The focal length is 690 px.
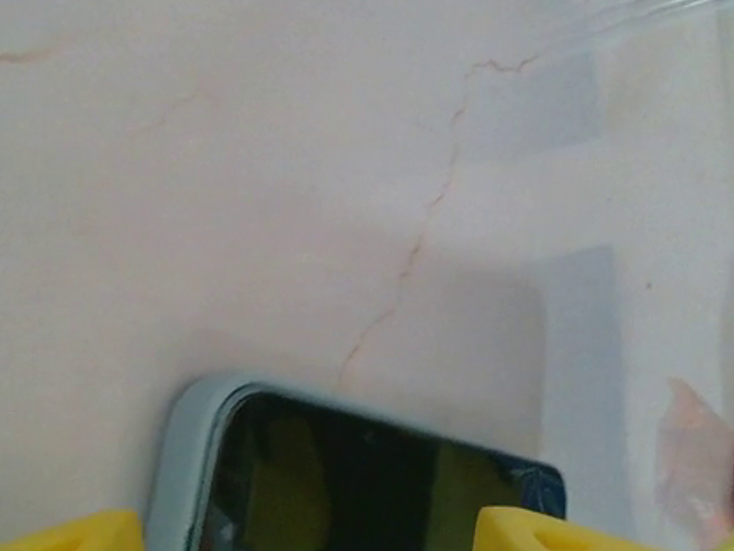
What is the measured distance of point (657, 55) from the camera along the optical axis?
18.19 inches

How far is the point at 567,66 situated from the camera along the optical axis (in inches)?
12.91

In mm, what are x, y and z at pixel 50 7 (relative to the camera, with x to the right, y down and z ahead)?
(-57, -48, 119)

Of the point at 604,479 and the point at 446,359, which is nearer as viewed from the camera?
the point at 446,359

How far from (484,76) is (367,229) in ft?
0.327

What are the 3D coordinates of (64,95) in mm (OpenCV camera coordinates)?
(-54, -32, 120)

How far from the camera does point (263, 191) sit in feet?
0.521

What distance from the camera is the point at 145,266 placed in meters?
0.130

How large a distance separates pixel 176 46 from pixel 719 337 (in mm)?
491

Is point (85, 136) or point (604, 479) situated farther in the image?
point (604, 479)

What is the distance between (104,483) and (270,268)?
0.198ft

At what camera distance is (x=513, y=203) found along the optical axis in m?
0.267

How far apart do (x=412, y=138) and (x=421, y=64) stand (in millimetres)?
26

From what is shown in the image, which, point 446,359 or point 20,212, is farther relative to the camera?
point 446,359

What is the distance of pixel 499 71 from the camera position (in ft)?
0.879

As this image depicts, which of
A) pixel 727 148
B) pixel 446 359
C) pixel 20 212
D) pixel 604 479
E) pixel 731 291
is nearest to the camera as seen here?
pixel 20 212

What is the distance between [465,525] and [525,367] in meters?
0.087

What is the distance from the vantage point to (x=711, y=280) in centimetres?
52.3

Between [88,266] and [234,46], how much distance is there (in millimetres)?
65

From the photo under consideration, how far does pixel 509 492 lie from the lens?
20.6 cm

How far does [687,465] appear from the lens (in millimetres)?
424

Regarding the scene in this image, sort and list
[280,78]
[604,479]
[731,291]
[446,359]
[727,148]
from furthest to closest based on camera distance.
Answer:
[727,148]
[731,291]
[604,479]
[446,359]
[280,78]

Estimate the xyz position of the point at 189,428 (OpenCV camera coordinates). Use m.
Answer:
(-0.034, 0.029, 0.127)
